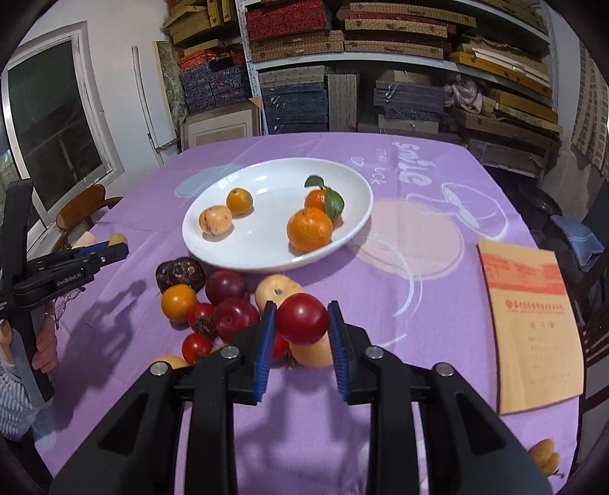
Query: For this image, determine the depth of the point at (322, 316). Answer in centimeters.
Result: 11.1
Query: How far does the point at (385, 428) lie from the point of view of this shot? Answer in centimeters.
Result: 4.3
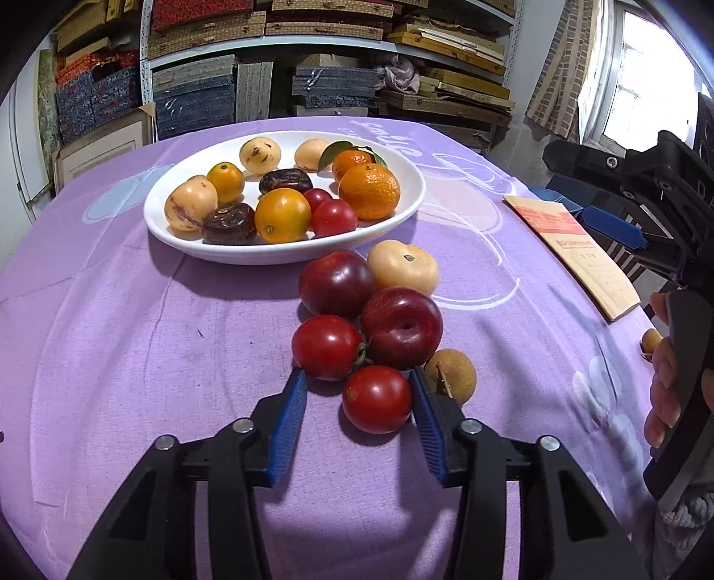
Query: For this image, determine the depth of the point at (297, 386). Answer in centimeters.
Result: 10.0
Query: How far does the point at (417, 138) lie from the point of view of this shot? Answer in centimeters.
Result: 47.7
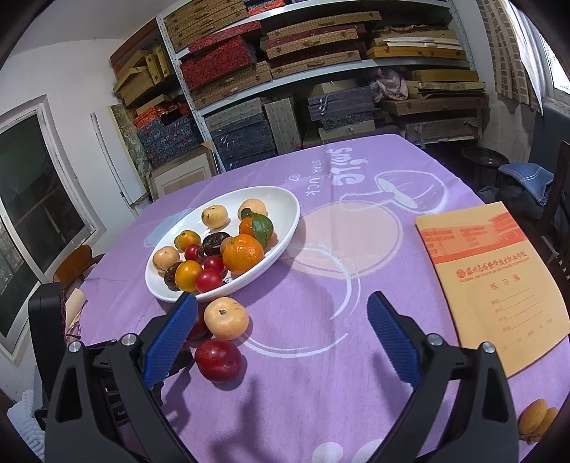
Query: For this image, determine the depth of the point at (400, 140). Answer in centimeters.
Result: 50.2
Query: How far does the point at (293, 297) lie from the point of view of this shot? Answer in centimeters.
Result: 21.9
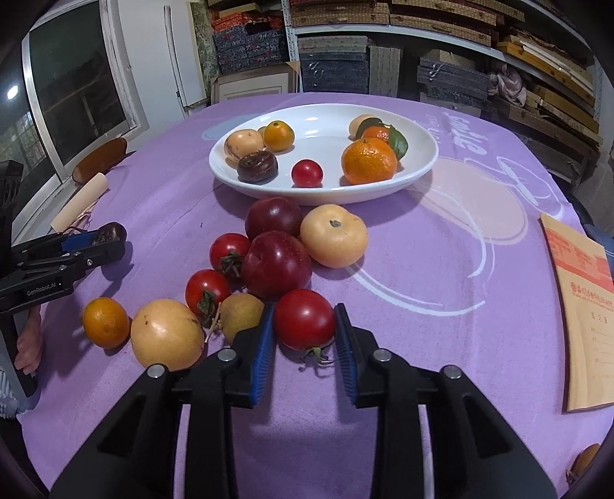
Query: For this image, determine the depth of the point at (385, 225). Answer in centimeters.
Result: 18.0
Query: How far does the point at (365, 377) lie from the point of view of this shot? Answer in centimeters.
Result: 6.8
